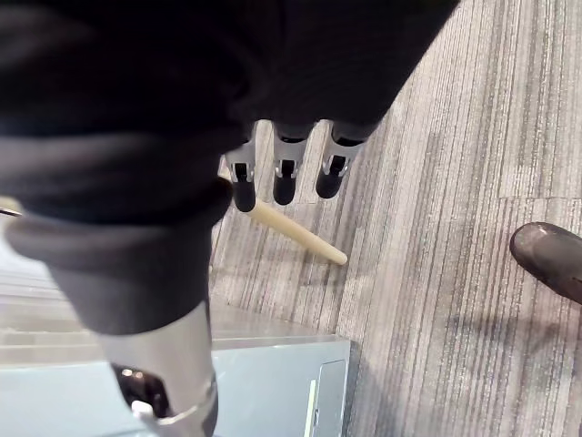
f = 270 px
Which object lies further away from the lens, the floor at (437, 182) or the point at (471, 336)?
The more distant is the floor at (437, 182).
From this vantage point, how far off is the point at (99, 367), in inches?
It's 7.4 inches away.
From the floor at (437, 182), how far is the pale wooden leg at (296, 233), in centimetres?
Close to 27.9 centimetres.
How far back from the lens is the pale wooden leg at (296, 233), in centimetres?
Somewhere near 41.7 centimetres.
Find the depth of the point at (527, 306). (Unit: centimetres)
The camera is 37.3 centimetres from the point at (527, 306).
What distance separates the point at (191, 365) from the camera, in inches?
About 2.8 inches from the camera.
